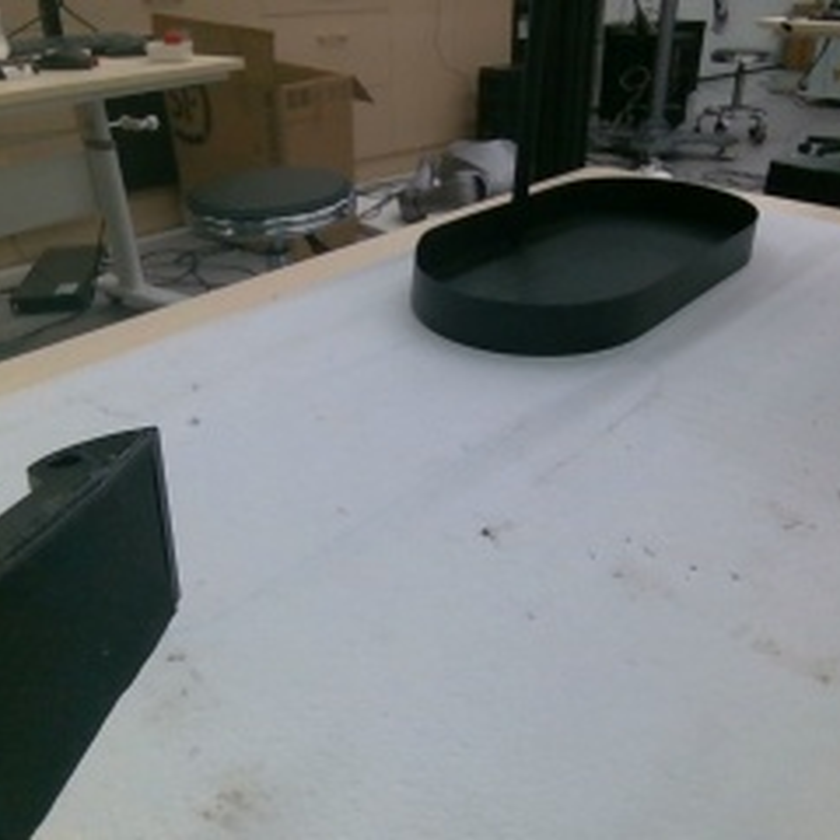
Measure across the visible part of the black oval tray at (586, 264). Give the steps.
Physical span ≈ 20.6 cm
Edge pixels: (416, 256), (730, 274)
Span in pixels = √((730 − 416)² + (274 − 256)²) = 315 px
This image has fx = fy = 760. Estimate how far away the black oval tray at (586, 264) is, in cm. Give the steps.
Distance = focal length × physical span / span in pixels = 760 × 20.6 / 315 = 49.7 cm
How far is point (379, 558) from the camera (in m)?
0.273
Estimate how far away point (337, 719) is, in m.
0.216
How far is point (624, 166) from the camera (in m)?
3.398
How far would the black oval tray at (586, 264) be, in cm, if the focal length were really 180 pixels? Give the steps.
Distance = focal length × physical span / span in pixels = 180 × 20.6 / 315 = 11.8 cm
